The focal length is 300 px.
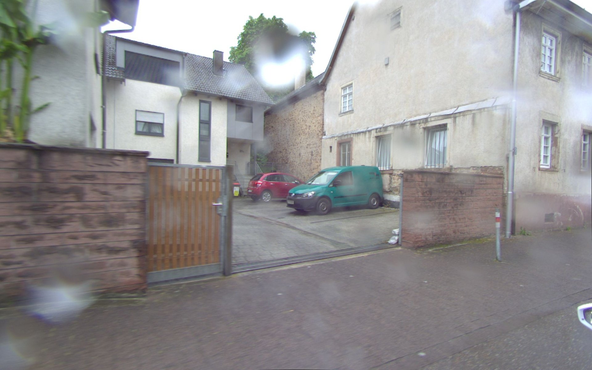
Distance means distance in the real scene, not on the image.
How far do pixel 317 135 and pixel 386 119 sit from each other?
5605mm

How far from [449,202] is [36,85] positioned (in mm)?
8183

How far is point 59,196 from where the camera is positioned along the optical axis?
3.23 meters

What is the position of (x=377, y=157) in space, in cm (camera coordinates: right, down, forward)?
(362, -133, 1394)

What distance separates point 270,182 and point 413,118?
24.7 feet

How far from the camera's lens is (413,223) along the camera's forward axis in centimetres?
670

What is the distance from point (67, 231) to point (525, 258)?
751cm

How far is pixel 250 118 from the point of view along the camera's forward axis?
19.6 meters

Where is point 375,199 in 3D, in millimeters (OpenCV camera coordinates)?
(3285, 511, 12865)

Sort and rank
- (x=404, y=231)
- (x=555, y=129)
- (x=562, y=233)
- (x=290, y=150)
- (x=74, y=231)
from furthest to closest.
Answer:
(x=290, y=150), (x=555, y=129), (x=562, y=233), (x=404, y=231), (x=74, y=231)

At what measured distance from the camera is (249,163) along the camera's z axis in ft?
80.8

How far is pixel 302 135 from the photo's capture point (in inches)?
790

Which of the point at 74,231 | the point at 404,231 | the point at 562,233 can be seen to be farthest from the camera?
the point at 562,233

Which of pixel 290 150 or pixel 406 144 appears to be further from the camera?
pixel 290 150

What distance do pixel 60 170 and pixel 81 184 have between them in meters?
0.24

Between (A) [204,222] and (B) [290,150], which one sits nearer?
(A) [204,222]

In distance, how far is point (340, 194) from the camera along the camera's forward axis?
11660mm

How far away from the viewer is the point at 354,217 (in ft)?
32.9

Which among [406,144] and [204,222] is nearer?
[204,222]

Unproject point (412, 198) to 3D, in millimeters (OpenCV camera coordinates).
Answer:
(2513, 232, 6704)

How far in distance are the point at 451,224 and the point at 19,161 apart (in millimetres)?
8078

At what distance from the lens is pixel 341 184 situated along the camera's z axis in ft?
38.6

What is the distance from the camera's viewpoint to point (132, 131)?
1669 cm
